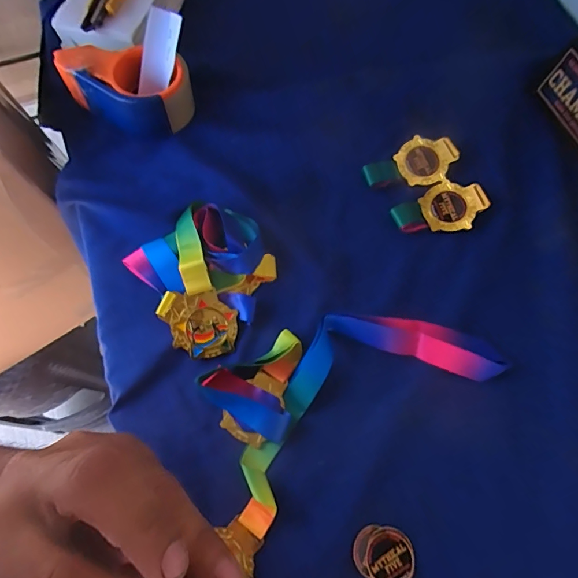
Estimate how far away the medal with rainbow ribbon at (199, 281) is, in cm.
42.3
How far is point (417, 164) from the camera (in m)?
0.47
